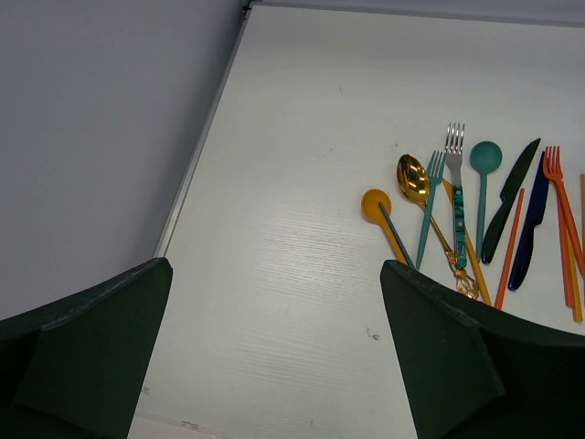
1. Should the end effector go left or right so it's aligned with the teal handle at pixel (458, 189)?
right
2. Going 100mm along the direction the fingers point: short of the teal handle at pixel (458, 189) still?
yes
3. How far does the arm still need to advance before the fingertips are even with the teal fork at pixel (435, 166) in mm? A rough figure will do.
301mm
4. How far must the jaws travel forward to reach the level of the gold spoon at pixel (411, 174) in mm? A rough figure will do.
272mm
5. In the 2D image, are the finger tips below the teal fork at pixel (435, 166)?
yes
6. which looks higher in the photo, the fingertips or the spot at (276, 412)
the fingertips
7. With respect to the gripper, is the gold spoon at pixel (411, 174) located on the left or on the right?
right
